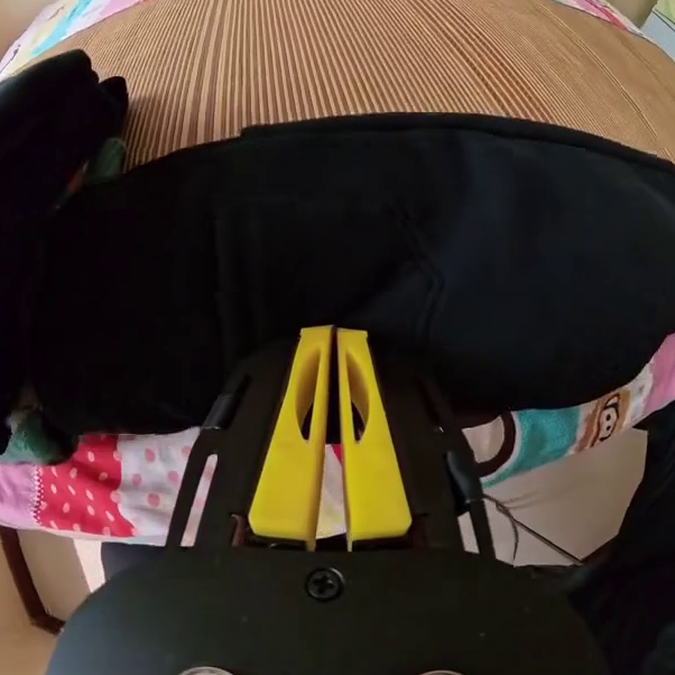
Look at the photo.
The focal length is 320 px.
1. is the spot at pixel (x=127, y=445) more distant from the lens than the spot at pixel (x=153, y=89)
Nope
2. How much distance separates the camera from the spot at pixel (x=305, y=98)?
About 29.5 cm
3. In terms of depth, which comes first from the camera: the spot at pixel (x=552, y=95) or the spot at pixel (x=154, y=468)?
The spot at pixel (x=154, y=468)
